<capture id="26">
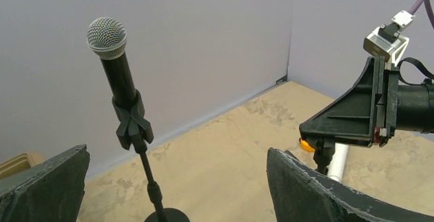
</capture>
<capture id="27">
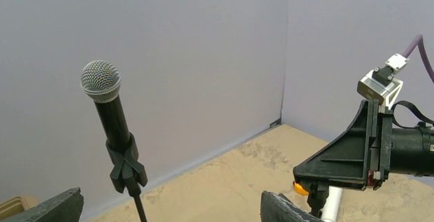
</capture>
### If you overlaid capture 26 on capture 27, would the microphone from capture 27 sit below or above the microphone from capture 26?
below

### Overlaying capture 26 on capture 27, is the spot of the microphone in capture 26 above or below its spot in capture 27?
above

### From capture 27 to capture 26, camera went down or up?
down

